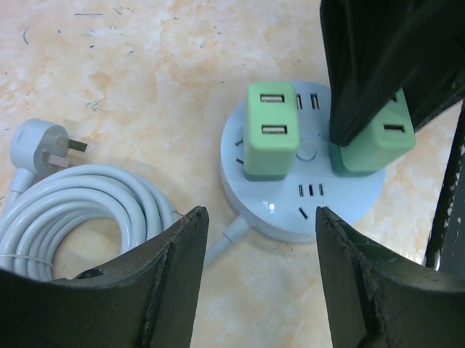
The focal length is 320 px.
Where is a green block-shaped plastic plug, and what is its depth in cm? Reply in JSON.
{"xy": [385, 141], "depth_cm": 15.4}
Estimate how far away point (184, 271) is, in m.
0.103
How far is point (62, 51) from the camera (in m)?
0.263
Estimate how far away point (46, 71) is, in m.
0.255
